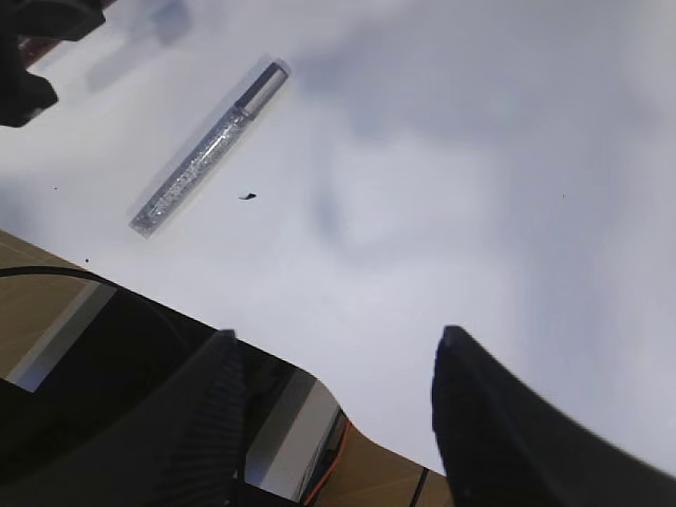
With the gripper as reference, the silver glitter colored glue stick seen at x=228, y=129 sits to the left.
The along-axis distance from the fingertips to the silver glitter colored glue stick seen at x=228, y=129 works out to 19 centimetres.
